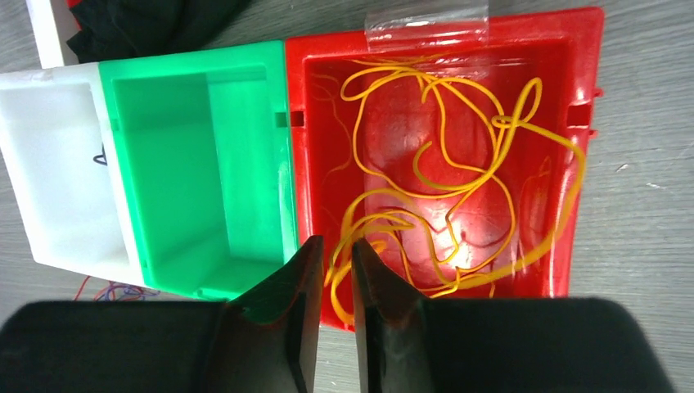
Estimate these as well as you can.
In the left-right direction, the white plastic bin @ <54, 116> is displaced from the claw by 8.6 inches left.
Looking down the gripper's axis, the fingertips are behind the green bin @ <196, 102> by 5.3 inches.
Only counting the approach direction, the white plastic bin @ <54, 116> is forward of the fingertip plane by 5.6 inches.
